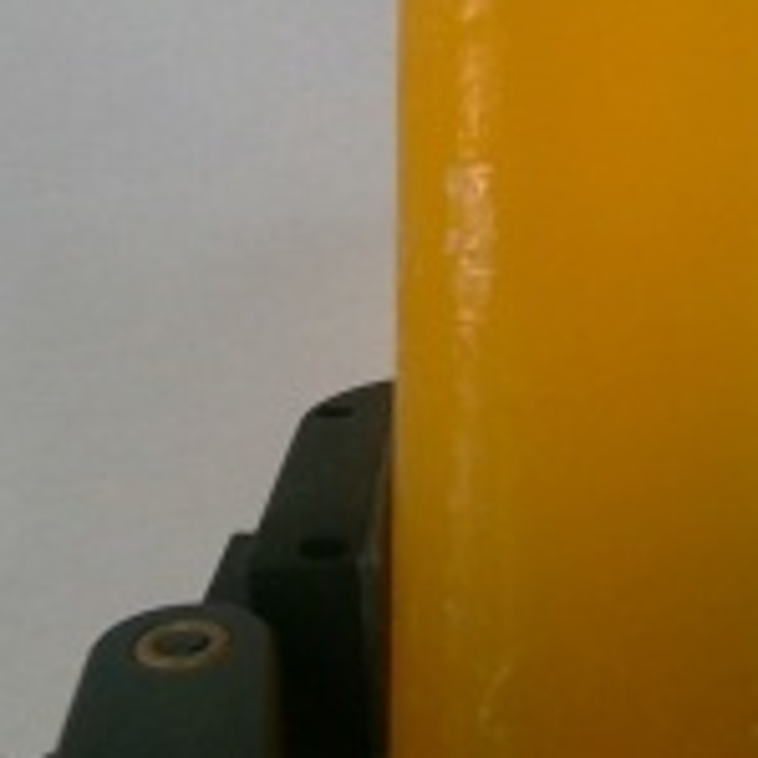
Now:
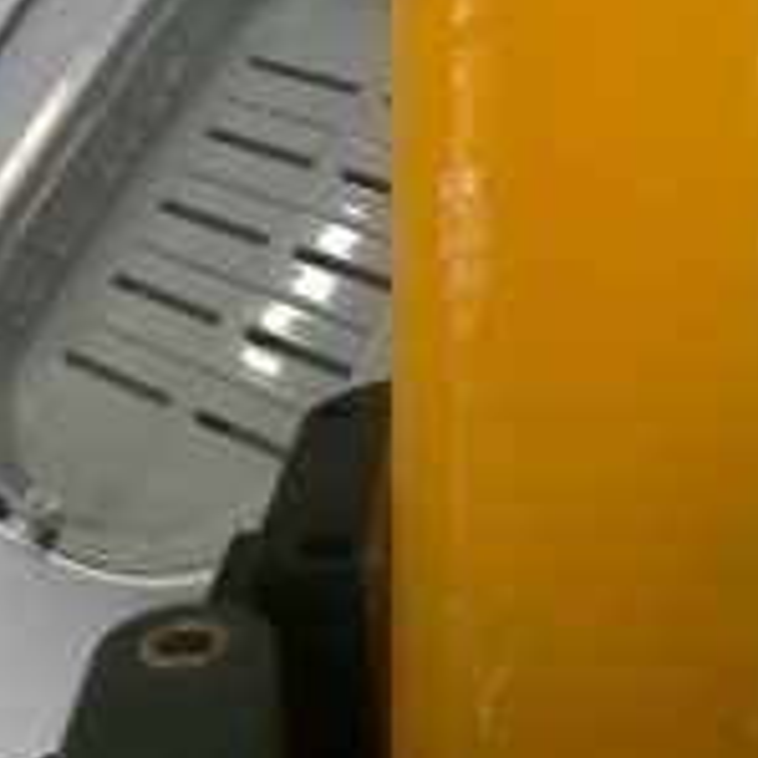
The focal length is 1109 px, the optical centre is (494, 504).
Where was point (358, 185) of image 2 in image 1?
out of view
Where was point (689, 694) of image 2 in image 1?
moved
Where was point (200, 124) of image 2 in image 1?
out of view
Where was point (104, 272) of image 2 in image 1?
out of view
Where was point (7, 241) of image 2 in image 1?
out of view
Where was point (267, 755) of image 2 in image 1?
on the gripper
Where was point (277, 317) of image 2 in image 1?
out of view
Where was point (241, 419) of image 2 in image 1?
out of view
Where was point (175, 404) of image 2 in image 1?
out of view
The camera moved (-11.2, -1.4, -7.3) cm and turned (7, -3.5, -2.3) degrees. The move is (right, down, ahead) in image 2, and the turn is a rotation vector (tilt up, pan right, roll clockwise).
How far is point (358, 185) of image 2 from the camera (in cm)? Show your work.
Match in image 1: out of view, so can't triangulate
Depth by eye ≈ 19.2 cm
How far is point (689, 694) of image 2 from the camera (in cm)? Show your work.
Match in image 1: it moved, so can't triangulate
Depth by eye ≈ 7.2 cm
